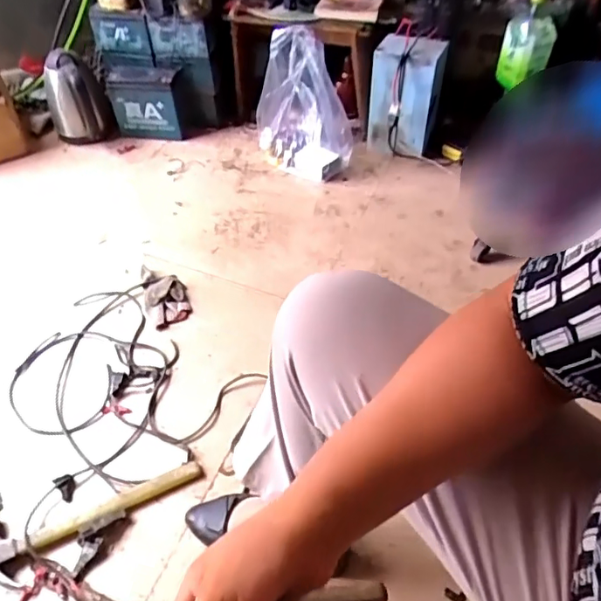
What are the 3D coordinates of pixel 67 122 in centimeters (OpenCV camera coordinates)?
(-63.7, -48.6, 147.4)

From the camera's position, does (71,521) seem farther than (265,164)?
No

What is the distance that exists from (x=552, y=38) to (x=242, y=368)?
1009mm

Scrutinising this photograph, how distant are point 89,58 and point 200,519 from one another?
1440 mm

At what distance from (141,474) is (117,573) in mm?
145

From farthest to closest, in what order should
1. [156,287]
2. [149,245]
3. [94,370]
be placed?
[149,245] > [156,287] > [94,370]

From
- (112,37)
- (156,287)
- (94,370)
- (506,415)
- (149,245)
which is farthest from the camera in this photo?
(112,37)

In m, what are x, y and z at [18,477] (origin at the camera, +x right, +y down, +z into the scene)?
(-0.450, 0.282, 0.860)

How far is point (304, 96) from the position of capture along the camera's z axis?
1.360 m

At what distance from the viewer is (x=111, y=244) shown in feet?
4.070

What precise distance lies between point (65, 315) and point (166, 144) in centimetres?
63.2

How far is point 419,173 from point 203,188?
570 millimetres

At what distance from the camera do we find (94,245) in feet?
4.123

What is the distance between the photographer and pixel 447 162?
144.2 cm

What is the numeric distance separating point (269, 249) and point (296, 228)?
98 mm

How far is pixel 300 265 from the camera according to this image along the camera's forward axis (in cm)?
119.4

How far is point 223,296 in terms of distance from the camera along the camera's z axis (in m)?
1.124

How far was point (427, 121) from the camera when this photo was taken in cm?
147.6

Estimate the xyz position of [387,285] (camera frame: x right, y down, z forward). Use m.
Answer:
(0.078, -0.014, 0.486)

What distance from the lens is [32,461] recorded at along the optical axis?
877 mm

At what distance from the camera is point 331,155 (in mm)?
1381

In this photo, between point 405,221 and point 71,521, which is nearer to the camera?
point 71,521

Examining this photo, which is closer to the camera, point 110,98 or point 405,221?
point 405,221
